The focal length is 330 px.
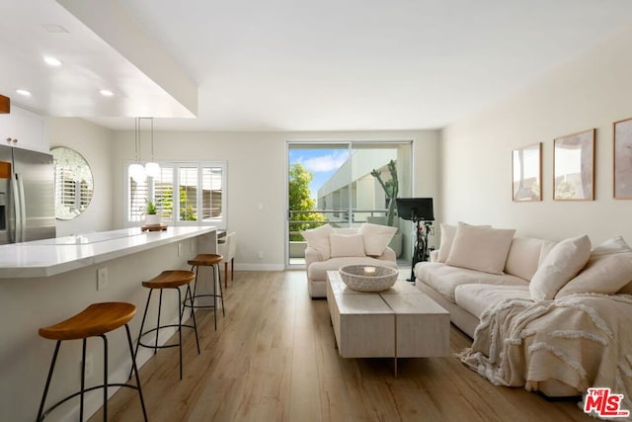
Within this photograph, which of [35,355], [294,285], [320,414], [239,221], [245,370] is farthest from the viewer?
[239,221]

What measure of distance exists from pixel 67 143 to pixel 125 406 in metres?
4.47

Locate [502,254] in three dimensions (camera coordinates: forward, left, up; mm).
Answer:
(3486, -1984, -463)

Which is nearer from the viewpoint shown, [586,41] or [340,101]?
[586,41]

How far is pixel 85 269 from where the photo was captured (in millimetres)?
1919

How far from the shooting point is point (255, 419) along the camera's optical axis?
180 centimetres

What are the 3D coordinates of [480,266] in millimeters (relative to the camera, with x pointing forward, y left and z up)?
(3525, -1772, -596)

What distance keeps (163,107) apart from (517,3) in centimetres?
329

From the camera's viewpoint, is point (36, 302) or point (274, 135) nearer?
point (36, 302)

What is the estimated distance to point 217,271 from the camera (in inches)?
152

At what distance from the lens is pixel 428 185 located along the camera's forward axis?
19.7ft

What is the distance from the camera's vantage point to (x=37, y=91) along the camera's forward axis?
3.06m

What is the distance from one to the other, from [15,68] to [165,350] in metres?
2.53

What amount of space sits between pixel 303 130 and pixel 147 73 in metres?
3.50

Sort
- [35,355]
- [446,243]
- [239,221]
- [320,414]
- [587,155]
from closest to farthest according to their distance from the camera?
[35,355]
[320,414]
[587,155]
[446,243]
[239,221]

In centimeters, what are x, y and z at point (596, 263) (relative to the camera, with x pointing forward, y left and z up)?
(228, -196, -36)

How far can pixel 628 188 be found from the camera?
2479mm

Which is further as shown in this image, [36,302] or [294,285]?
[294,285]

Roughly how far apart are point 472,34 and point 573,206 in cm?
181

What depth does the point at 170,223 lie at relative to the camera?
20.0 ft

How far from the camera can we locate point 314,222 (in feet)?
20.2

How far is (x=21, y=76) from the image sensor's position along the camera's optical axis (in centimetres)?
272

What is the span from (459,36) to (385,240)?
108 inches
